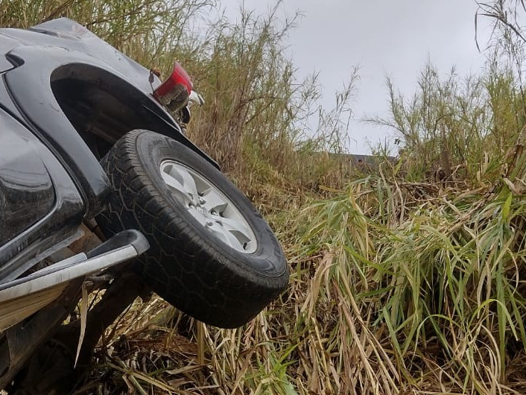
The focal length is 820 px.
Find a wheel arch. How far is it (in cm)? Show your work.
Position in the image: (110, 107)
Endpoints: (51, 81), (218, 168)
Size in pixels = sqrt((218 - 51)**2 + (168 - 81)**2) = 188 px
Actual size ~ 68.8 cm
Distance from the camera = focal length * actual size / size in pixels = 820 * 68.8 / 188 = 300.1 cm
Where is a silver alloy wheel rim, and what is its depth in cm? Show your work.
Position in the image: (209, 206)
Endpoints: (162, 162), (254, 250)
Size in pixels = sqrt((254 - 162)**2 + (250 - 162)**2) = 127 px
Actual size ~ 44.1 cm
Distance from the camera = focal length * actual size / size in pixels = 820 * 44.1 / 127 = 284.7 cm
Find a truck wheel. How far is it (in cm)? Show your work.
Position in the image: (194, 230)
Endpoints: (117, 141), (260, 308)
Size in pixels = sqrt((260 - 117)**2 + (308 - 141)**2) = 220 px
Actual size ~ 65.9 cm
Distance from the camera = focal length * actual size / size in pixels = 820 * 65.9 / 220 = 245.6 cm
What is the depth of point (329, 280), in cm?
348.3
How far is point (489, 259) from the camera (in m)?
3.330
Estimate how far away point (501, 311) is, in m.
3.175
